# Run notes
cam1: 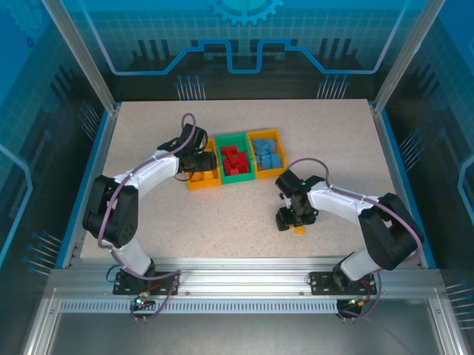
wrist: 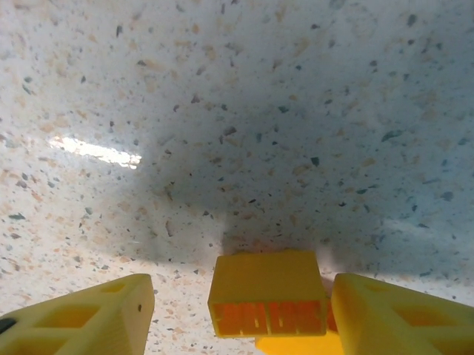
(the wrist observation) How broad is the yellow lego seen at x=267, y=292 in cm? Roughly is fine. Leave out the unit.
3
